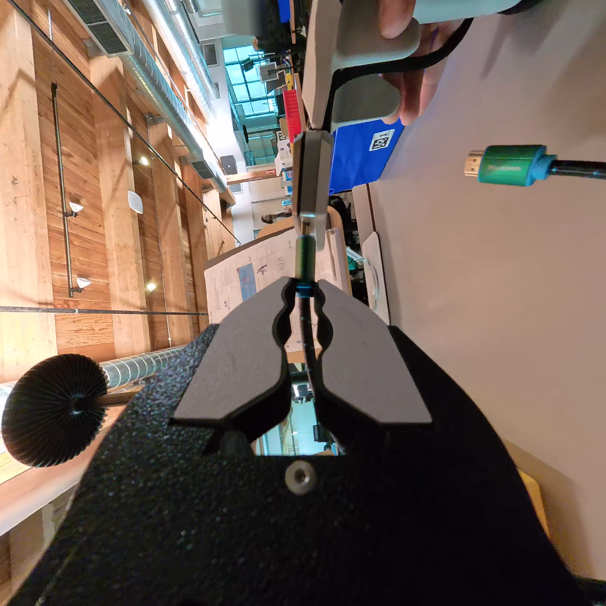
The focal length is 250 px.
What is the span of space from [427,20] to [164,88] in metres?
5.096

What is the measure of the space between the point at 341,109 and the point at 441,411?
20.3 cm

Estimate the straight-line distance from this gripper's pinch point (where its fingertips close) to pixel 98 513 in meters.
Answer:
0.114

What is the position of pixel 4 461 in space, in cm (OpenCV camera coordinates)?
(-183.9, 97.4, 156.5)

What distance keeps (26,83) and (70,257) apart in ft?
5.060

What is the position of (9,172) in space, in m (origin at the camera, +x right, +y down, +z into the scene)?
(-2.459, -1.090, 2.129)

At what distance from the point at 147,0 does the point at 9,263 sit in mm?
5346

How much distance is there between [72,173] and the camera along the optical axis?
9.774 ft

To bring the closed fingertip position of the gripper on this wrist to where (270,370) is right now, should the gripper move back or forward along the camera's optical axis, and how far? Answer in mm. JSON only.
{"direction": "back", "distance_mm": 67}

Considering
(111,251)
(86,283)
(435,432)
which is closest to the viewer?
(435,432)

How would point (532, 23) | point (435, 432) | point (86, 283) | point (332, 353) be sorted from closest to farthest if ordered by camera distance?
point (435, 432), point (332, 353), point (532, 23), point (86, 283)

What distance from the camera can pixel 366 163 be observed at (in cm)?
44.0

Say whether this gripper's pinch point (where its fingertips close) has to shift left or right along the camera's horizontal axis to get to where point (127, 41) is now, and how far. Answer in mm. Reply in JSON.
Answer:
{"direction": "left", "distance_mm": 2010}

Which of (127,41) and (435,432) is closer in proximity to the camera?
(435,432)

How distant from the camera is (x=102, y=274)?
10.572ft

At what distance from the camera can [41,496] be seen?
59.02 inches

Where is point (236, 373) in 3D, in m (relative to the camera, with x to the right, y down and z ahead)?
(-0.019, 0.021, 0.075)

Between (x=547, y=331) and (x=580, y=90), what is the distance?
149 mm

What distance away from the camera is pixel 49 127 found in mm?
2762

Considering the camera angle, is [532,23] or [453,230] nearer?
[532,23]

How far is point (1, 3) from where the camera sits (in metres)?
2.211

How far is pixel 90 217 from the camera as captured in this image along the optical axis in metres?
3.158

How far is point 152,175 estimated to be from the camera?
467.2cm

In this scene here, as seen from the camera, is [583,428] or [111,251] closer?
[583,428]

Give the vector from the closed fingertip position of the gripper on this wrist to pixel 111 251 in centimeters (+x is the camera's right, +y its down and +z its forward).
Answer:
(-250.8, -66.5, 318.8)

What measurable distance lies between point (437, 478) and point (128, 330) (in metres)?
3.959

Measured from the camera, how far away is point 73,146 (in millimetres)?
3057
